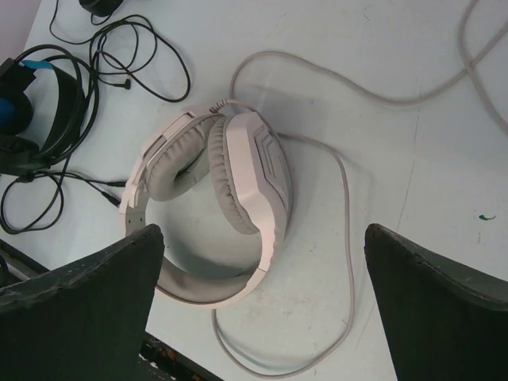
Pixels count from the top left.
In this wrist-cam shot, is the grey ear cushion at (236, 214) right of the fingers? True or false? false
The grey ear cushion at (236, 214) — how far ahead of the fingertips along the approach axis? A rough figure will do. about 10 centimeters
